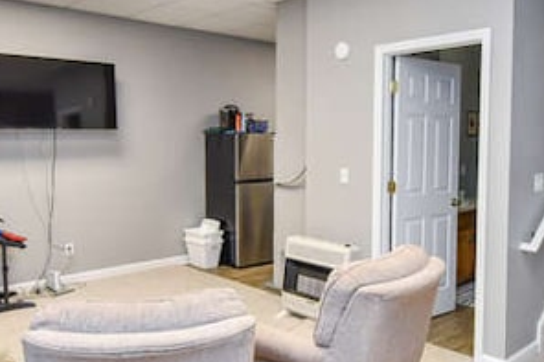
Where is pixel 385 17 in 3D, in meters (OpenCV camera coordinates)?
(0.82, -1.19, 3.70)

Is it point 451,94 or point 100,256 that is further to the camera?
point 100,256

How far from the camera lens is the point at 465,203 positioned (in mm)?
4837

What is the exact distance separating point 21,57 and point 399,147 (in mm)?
3393

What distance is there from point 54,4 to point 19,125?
1.19 metres

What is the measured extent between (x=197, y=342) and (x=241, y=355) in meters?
0.20

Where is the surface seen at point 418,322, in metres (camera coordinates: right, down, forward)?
(0.65, 0.62, 2.31)

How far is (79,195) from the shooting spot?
17.8ft

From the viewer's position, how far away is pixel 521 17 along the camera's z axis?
3023 millimetres

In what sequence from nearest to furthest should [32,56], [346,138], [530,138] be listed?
[530,138]
[346,138]
[32,56]

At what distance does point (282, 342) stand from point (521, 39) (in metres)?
2.26

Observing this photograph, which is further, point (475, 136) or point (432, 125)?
point (475, 136)

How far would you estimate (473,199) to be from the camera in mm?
5238

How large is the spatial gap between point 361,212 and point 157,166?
2.73 meters

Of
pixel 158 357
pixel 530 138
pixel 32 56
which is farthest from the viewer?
pixel 32 56

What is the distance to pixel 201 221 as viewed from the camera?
6.29 meters

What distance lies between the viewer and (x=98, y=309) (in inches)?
66.0

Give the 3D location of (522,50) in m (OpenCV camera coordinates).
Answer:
(1.54, -0.80, 3.06)

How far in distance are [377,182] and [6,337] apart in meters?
2.87

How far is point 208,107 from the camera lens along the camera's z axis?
623 centimetres

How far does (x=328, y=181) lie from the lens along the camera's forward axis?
426 cm

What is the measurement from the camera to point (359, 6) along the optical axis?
3.87 m

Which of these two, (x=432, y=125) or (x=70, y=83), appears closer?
(x=432, y=125)
